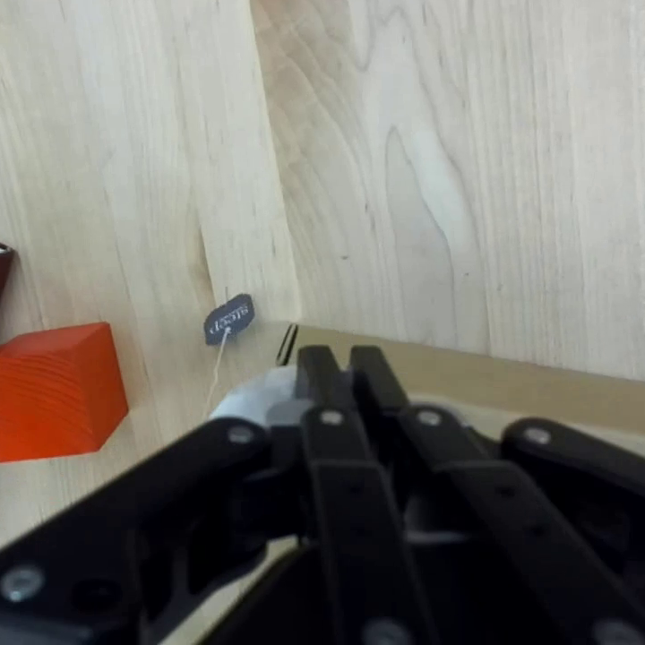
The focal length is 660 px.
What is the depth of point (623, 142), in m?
0.283
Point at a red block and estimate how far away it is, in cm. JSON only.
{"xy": [47, 377], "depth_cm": 29.5}
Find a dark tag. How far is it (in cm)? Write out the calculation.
Position in the image: (231, 316)
Edges: (205, 335), (253, 304)
Apparent size = sqrt((253 - 205)^2 + (335 - 304)^2) = 57 px
Physical size ≈ 2.9 cm
Depth = focal length * physical size / apparent size = 660 * 2.9 / 57 = 33.6 cm
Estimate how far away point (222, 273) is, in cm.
32.3
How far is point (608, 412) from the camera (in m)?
0.247
